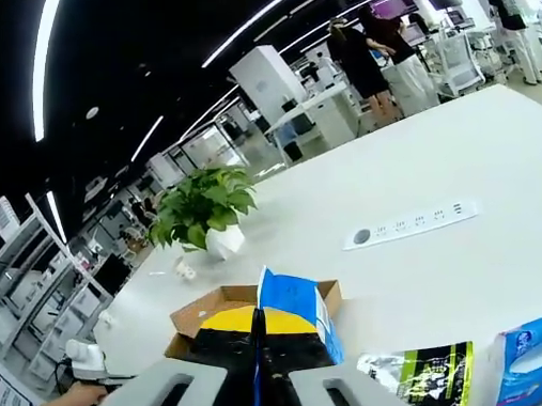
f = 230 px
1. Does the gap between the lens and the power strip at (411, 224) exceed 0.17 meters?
yes
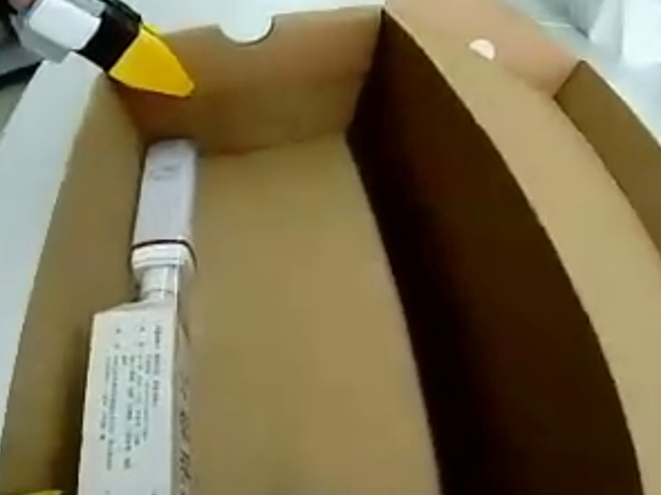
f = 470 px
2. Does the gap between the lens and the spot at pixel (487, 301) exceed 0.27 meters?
no
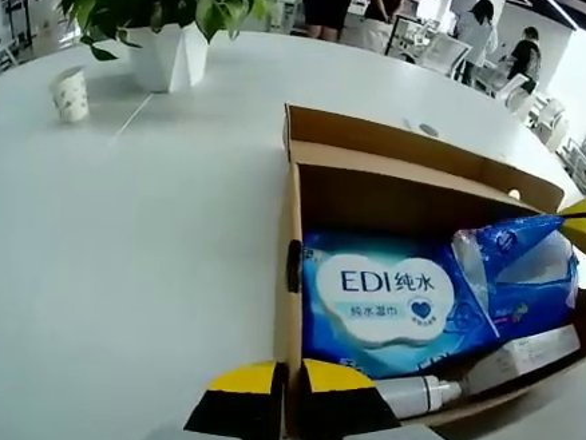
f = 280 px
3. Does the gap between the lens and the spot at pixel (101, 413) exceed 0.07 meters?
yes
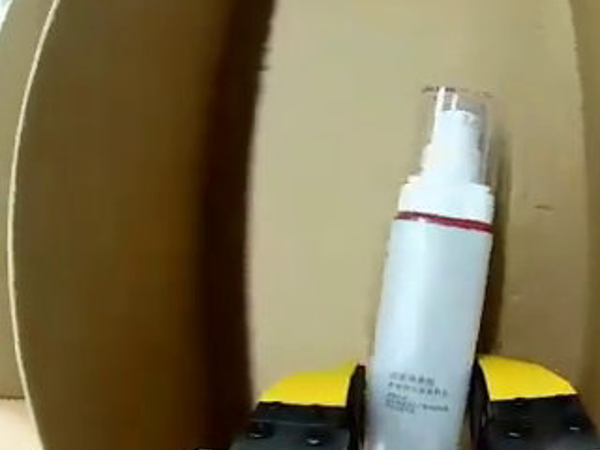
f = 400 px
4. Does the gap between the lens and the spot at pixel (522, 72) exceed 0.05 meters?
yes
